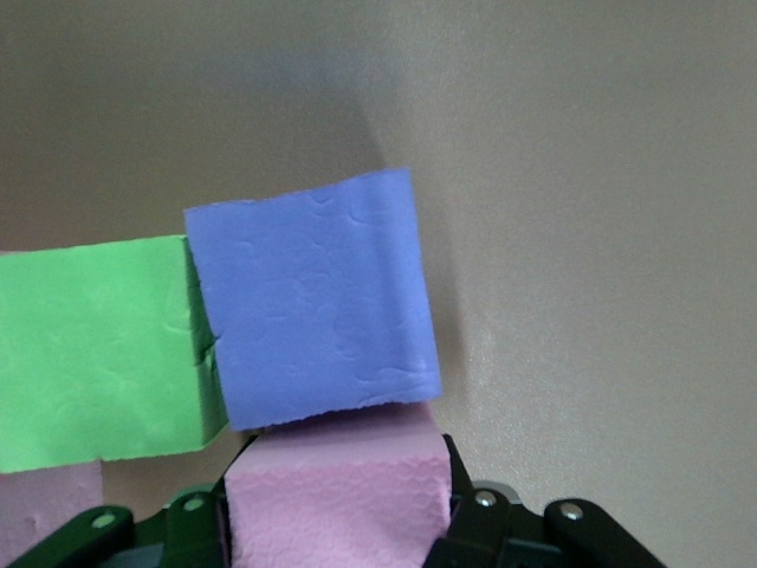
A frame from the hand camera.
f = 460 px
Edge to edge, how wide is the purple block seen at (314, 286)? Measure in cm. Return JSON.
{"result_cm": 5.7}

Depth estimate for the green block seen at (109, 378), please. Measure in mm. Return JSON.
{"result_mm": 114}

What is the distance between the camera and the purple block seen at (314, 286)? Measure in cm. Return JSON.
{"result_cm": 11.8}

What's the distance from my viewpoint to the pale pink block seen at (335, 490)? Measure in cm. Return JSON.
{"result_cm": 11.6}

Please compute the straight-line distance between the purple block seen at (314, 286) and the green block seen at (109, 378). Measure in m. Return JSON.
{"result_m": 0.056}

